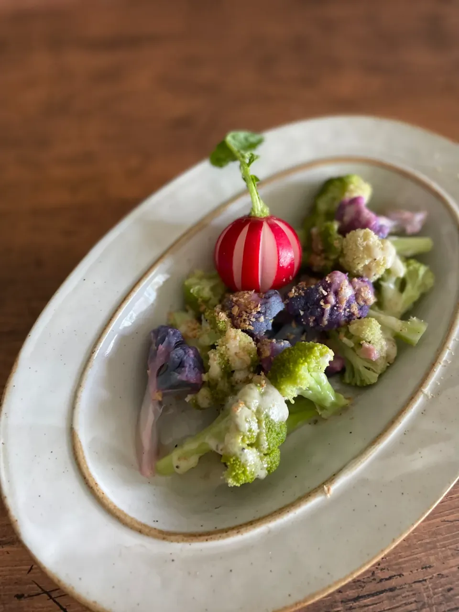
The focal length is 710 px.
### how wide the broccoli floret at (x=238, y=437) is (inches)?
~0.9 inches.

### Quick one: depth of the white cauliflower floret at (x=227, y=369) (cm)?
~22.3 centimetres.

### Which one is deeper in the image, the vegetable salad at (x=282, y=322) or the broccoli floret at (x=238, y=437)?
The vegetable salad.

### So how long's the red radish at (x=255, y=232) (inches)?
~2.1 inches.

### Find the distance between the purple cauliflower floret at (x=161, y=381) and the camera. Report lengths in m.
~0.228 metres.

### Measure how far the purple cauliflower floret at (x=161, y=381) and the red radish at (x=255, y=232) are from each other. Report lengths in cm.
~5.7 centimetres.

